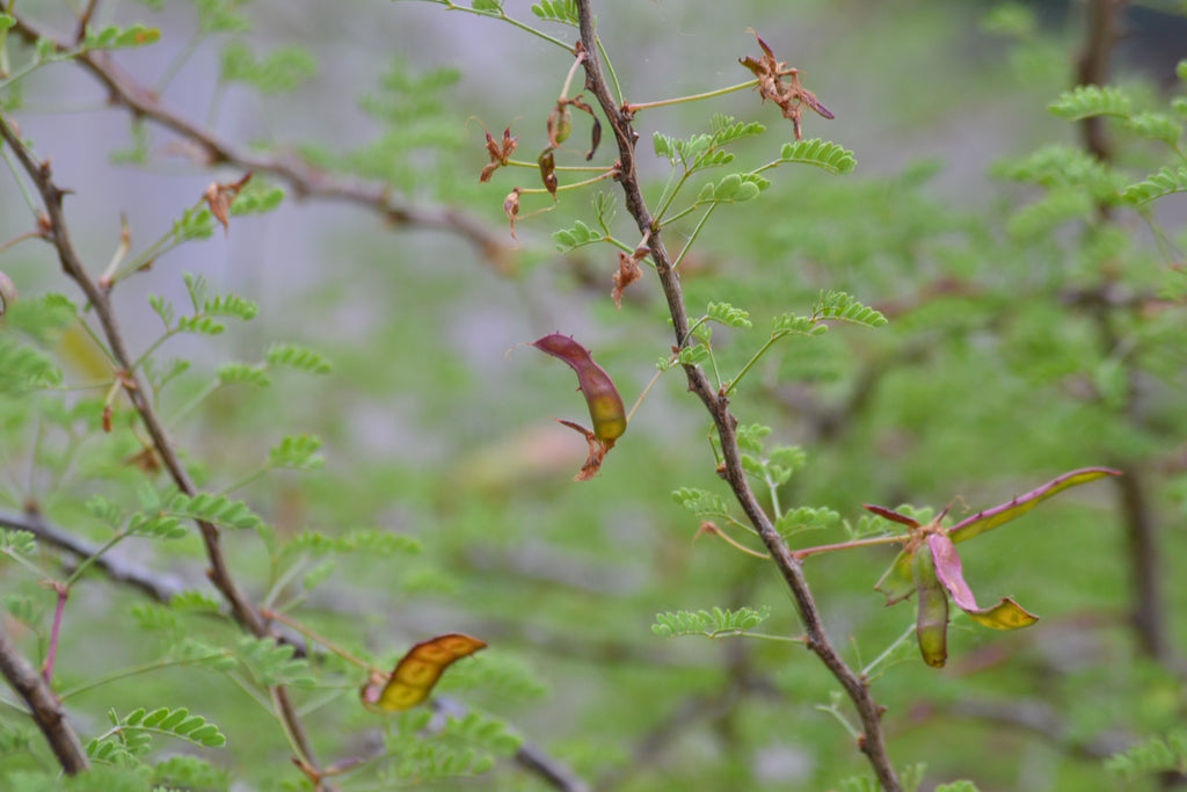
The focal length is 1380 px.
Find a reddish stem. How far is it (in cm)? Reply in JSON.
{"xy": [56, 629], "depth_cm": 28.7}
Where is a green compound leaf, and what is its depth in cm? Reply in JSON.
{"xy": [708, 623], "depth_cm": 28.1}
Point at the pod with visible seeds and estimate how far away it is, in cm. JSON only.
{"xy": [931, 608], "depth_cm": 26.4}
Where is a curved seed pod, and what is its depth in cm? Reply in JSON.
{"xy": [1025, 502], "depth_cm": 27.4}
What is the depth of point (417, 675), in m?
0.306
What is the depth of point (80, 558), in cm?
36.3
